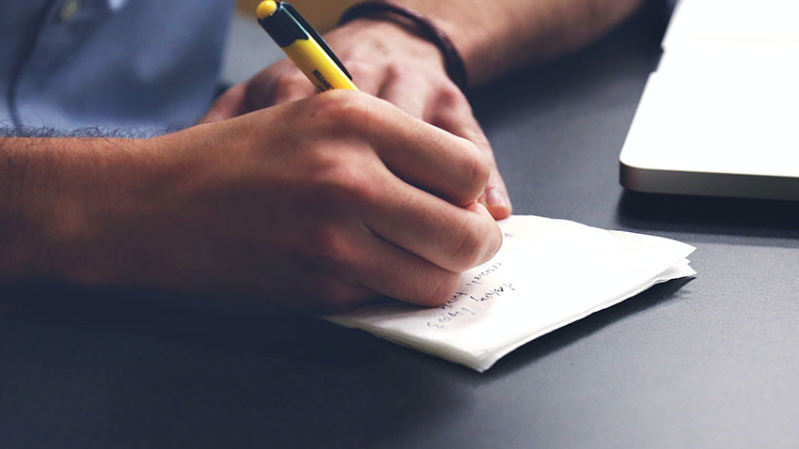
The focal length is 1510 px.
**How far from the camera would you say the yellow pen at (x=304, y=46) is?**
58.2 cm.

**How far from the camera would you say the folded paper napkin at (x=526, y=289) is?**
57.3 cm.

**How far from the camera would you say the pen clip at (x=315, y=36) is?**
58.5 cm.

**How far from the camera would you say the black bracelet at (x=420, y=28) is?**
78.0 cm.

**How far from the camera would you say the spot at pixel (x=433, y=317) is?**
55.8 cm.

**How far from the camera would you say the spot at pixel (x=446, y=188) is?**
56.2 cm.

